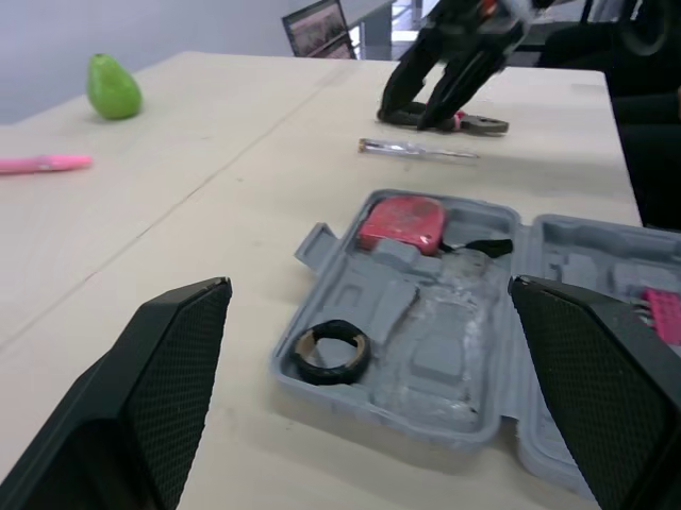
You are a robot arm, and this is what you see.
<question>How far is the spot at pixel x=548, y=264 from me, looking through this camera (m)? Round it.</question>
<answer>0.28 meters</answer>
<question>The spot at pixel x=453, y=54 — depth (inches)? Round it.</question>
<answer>13 inches</answer>
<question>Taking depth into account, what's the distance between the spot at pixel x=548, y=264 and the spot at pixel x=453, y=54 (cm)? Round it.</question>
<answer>18 centimeters</answer>
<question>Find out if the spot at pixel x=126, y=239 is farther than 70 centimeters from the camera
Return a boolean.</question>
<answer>false</answer>
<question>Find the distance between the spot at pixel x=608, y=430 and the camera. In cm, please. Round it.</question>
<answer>7 centimeters</answer>
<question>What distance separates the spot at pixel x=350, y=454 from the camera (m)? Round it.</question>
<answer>0.20 meters</answer>
